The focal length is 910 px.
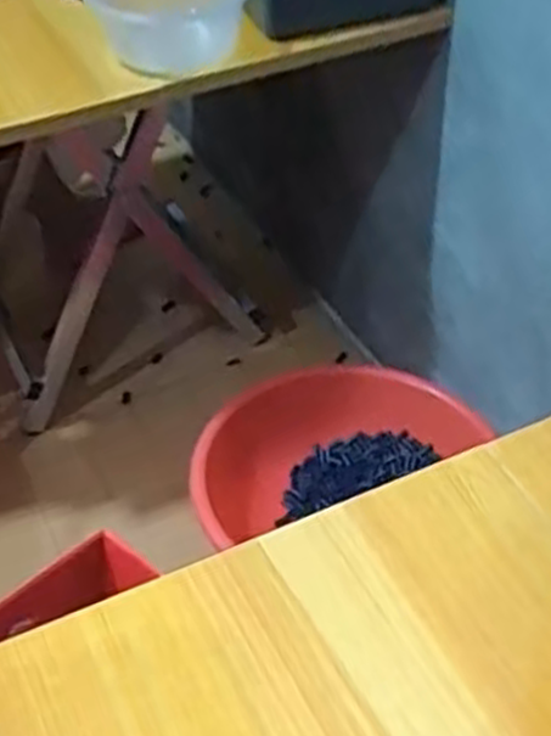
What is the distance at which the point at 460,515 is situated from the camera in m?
0.484

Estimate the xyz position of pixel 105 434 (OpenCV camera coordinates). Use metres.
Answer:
(-0.240, 0.097, 1.280)

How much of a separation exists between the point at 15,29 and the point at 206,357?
0.519 metres

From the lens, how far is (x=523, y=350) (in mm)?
983

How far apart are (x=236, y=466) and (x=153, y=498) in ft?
0.416

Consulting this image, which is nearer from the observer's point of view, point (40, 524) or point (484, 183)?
point (484, 183)

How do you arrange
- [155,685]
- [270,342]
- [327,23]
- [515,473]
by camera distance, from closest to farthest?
1. [155,685]
2. [515,473]
3. [327,23]
4. [270,342]

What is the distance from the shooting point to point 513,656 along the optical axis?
1.388 feet

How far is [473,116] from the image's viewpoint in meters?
0.981

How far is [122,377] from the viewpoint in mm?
1335

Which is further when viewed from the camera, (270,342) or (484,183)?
(270,342)

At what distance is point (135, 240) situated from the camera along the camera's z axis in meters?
1.631

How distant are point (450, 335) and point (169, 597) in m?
0.749

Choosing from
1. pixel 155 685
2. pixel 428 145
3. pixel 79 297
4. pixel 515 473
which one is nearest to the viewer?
pixel 155 685

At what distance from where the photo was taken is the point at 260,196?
167.4 cm

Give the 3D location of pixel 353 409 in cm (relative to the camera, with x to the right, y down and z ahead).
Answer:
(9.6, 5.4, 112.7)

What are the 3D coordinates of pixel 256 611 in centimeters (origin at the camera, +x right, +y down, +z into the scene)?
(-1.0, 12.0, 43.5)

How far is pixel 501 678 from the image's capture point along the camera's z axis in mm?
414

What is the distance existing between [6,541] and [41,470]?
0.150 m

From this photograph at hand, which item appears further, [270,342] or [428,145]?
[270,342]

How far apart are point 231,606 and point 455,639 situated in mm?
111

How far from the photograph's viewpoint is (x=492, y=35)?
911 millimetres

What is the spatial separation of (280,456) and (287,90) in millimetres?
695
